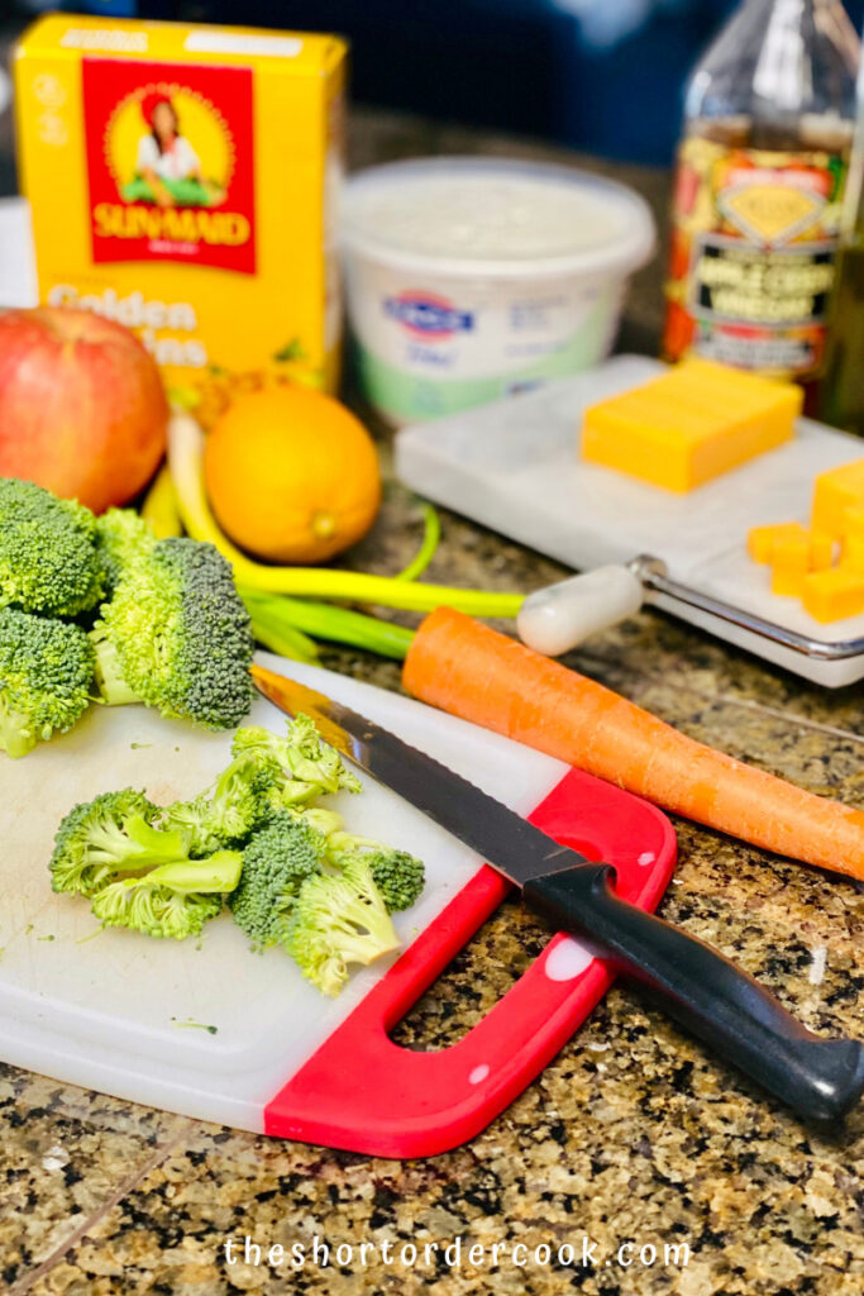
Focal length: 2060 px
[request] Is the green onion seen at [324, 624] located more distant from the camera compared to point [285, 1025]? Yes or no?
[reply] Yes.
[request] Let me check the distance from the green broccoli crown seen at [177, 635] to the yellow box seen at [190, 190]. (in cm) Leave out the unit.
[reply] 23.4
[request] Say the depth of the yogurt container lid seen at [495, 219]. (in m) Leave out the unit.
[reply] 0.949
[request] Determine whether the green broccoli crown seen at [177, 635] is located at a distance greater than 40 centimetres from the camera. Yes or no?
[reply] Yes.
